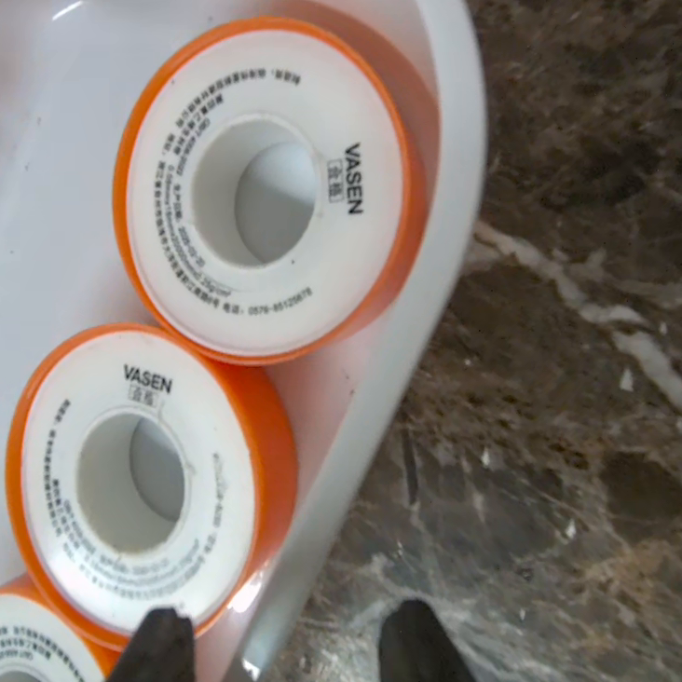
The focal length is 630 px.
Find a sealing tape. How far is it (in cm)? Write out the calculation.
Location: (149, 483)
Edges: (8, 501), (295, 458)
Span in the image = sqrt((295 - 8)^2 + (501 - 458)^2) = 290 px
Physical span ≈ 7.6 cm
Depth = focal length * physical span / span in the image = 630 * 7.6 / 290 = 16.5 cm
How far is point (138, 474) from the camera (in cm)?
16.7
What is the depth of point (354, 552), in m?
0.156
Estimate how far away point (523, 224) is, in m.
0.144
